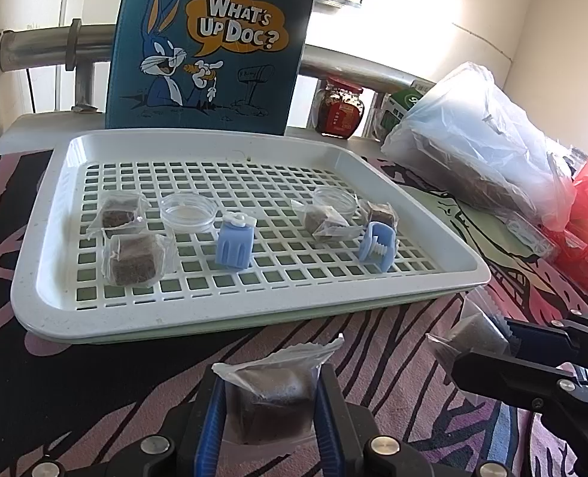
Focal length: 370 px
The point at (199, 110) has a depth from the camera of 466 millimetres.
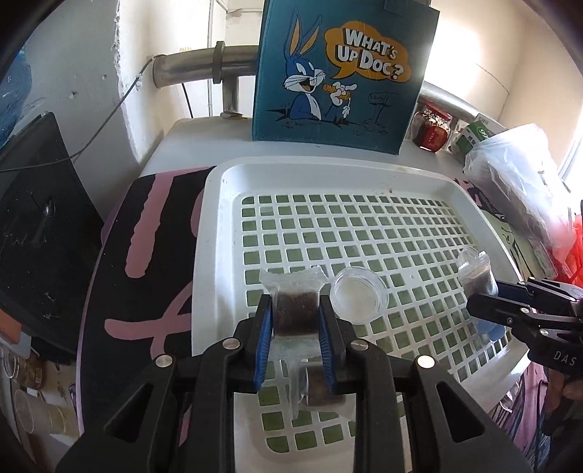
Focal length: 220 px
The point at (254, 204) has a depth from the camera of 193 millimetres.
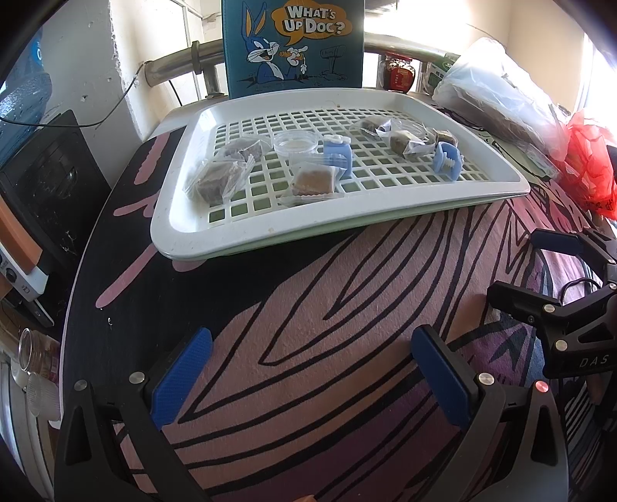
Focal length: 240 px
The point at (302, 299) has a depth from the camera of 125 millimetres.
